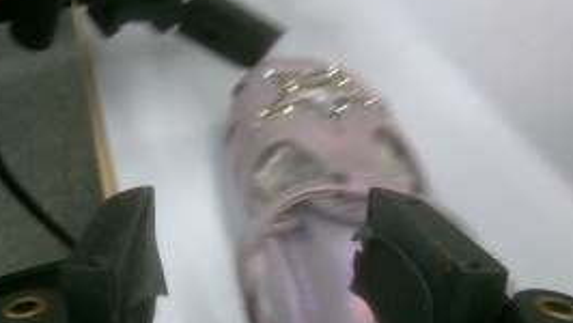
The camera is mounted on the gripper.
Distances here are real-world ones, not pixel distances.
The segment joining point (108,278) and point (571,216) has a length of 19.2 cm.
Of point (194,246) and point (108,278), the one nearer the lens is point (108,278).
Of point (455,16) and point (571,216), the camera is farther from point (455,16).
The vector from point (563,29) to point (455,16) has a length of 5.4 cm.
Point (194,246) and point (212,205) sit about 2.1 cm from each other.
